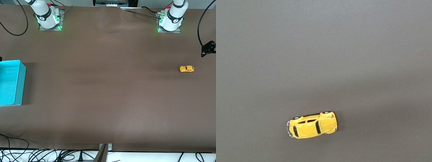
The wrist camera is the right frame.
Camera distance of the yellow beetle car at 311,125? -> 56.1 cm
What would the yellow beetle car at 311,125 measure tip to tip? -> 11.0 cm
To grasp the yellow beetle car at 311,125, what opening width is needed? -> 4.5 cm
